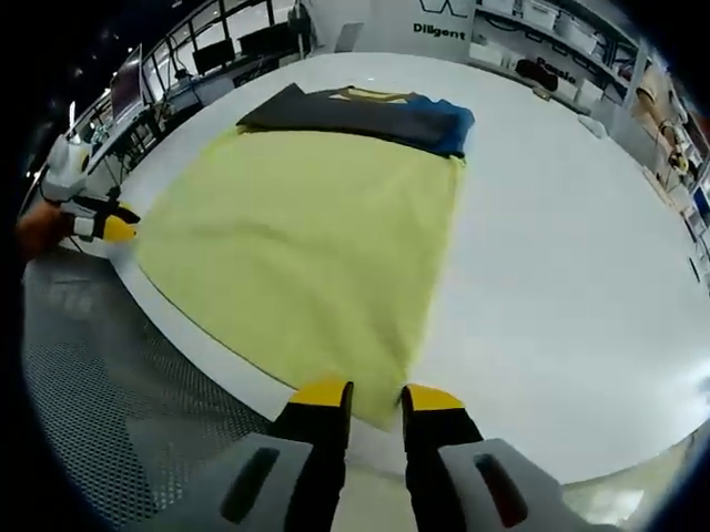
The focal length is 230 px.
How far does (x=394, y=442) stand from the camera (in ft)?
0.337

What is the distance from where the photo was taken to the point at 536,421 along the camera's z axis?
98 millimetres

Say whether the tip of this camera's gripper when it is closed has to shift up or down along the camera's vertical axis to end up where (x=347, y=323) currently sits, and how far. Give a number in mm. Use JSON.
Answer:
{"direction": "up", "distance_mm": 29}

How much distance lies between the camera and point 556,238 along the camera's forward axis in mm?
163

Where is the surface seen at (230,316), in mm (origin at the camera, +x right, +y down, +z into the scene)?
(-94, 26, 139)

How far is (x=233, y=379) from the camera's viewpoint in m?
0.119

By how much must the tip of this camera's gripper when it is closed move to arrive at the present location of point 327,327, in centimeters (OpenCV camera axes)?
(-3.5, -2.6, 0.7)

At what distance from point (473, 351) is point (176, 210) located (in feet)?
1.058

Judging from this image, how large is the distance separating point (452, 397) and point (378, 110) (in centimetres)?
33.8

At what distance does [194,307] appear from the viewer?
0.142m

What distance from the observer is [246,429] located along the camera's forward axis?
0.104 m

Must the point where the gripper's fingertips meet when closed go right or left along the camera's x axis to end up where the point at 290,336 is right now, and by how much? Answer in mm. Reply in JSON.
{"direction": "left", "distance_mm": 58}

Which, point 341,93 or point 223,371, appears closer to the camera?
point 223,371

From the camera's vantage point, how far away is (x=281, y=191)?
0.194 metres

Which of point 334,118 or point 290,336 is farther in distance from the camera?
point 334,118

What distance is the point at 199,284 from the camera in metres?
0.152

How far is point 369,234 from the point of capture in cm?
16.6

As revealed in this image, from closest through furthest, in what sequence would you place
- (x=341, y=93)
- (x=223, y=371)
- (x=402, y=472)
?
(x=402, y=472) → (x=223, y=371) → (x=341, y=93)

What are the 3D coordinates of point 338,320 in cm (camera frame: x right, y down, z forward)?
(-1.7, 2.6, 13.7)

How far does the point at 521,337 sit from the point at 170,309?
0.871ft

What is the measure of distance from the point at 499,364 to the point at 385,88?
47.9cm

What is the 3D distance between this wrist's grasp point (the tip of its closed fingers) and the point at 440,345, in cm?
3.5

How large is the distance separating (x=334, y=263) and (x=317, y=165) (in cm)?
11.8

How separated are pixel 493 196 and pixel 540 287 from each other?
95 mm

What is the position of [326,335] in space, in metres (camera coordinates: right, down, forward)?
(-0.024, 0.034, 0.133)

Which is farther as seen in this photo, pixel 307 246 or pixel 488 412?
pixel 307 246

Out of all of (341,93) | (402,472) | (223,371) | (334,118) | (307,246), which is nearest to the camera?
(402,472)
